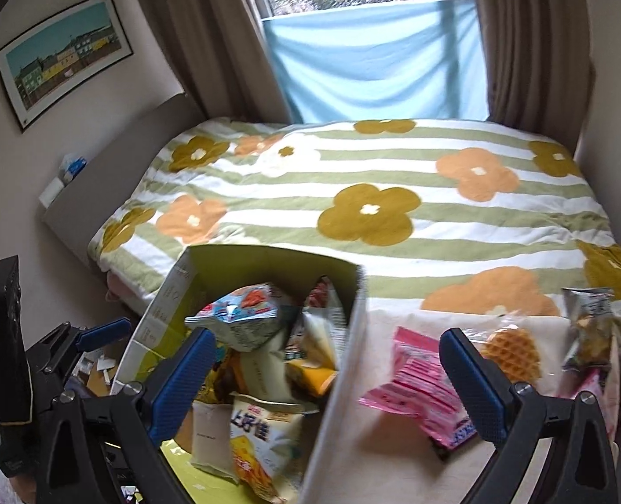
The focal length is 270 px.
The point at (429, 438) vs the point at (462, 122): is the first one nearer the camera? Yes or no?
yes
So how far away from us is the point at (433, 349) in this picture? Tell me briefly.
The camera is 28.5 centimetres from the point at (433, 349).
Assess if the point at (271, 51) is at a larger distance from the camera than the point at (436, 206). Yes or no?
yes
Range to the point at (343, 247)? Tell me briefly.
Close to 68.8 centimetres.
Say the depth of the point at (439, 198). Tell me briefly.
Looks like 71.5 centimetres.
